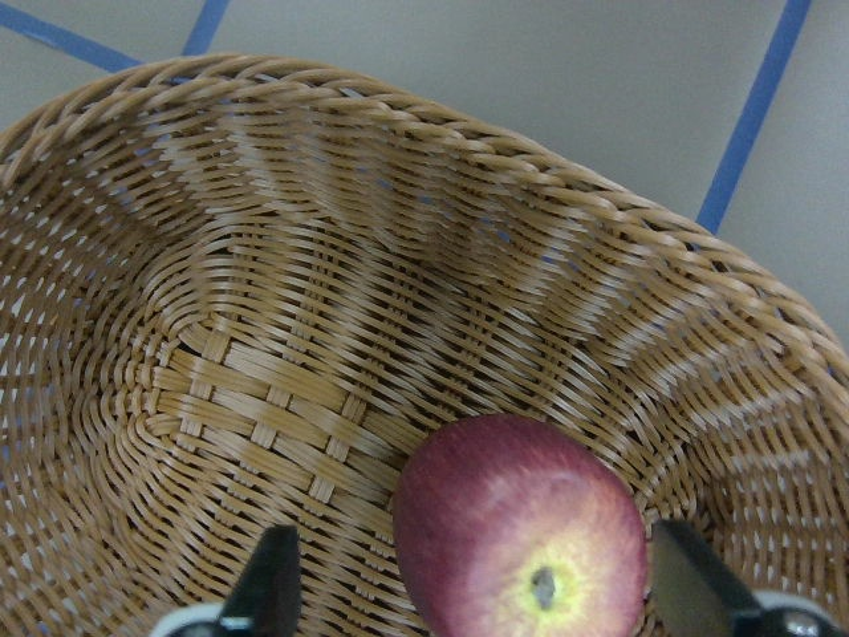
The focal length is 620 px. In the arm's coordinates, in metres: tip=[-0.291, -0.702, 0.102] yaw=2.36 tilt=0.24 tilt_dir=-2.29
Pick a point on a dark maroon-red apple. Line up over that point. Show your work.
Dark maroon-red apple: pixel (520, 534)
Going straight down, the gripper lands at: (468, 522)
Error right in the picture: about 0.015 m
Error up in the picture: about -0.004 m
Picture right, in the arm's axes = (cos(yaw), sin(yaw)) = (cos(2.36), sin(2.36)) = (-0.710, 0.704)
Picture up, in the arm's axes = (-sin(yaw), cos(yaw)) = (-0.704, -0.710)
Move = error right * picture right + error up * picture up = 0.015 * (-0.710, 0.704) + (-0.004) * (-0.704, -0.710) = (-0.008, 0.013) m
Goal = tip + move = (-0.291, -0.702) + (-0.008, 0.013) = (-0.299, -0.689) m
Length of the move = sqrt((-0.008)^2 + 0.013^2) = 0.015 m
Lined up before moving (within 0.02 m)? 0.015 < 0.02, so yes
